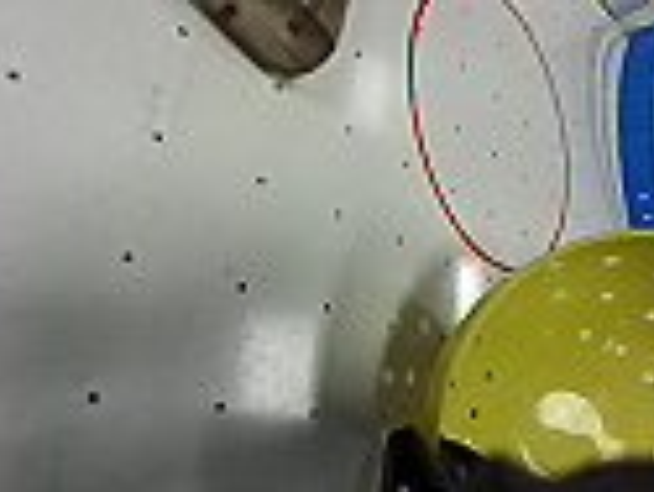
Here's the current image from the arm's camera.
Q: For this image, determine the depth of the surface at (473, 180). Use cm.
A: 18 centimeters
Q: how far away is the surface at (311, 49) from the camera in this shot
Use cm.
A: 11 centimeters
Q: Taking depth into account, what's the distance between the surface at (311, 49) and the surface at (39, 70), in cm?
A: 5 centimeters
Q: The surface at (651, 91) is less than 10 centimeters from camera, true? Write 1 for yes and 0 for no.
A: 0
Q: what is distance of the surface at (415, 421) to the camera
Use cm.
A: 14 centimeters
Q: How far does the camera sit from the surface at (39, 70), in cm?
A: 9 centimeters
